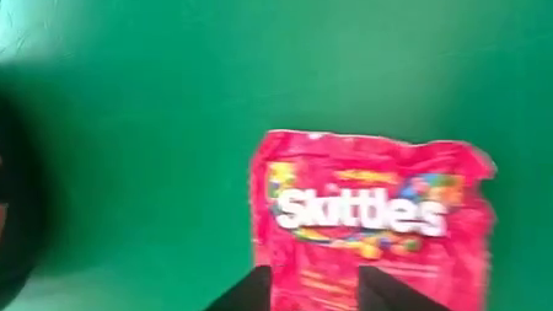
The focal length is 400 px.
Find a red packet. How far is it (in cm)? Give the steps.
Location: (365, 199)
Edges: (252, 222), (486, 238)
Apparent span = √((486 − 252)² + (238 − 222)²) = 235 px
Physical span ≈ 7.7 cm
Depth = focal length × physical span / apparent span = 400 × 7.7 / 235 = 13.1 cm
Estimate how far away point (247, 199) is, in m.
0.158
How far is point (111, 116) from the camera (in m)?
0.178
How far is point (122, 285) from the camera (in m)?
0.201
